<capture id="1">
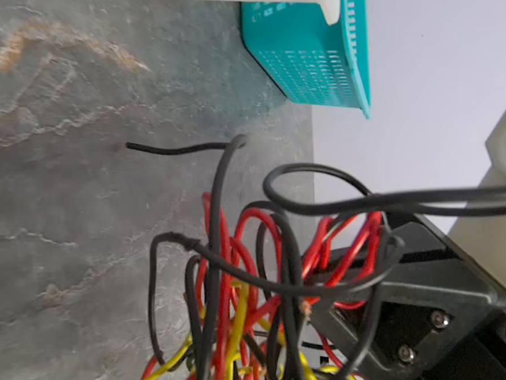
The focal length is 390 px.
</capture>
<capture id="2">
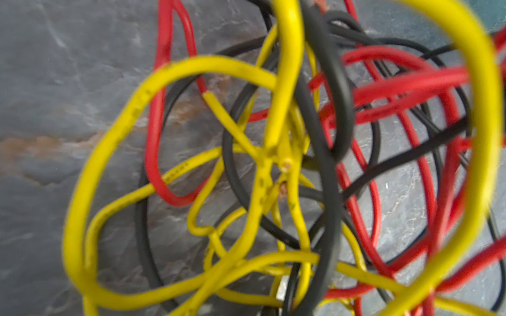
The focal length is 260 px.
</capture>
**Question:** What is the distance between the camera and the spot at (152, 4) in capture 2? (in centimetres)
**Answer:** 9.1 cm

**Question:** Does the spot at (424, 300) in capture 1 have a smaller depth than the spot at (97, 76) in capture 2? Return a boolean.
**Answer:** false

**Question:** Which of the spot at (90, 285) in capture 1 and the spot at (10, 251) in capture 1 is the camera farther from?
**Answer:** the spot at (90, 285) in capture 1

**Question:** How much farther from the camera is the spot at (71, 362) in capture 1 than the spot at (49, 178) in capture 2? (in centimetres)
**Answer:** 9.0 cm

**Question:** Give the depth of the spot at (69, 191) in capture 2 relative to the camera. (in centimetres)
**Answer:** 7.8 cm

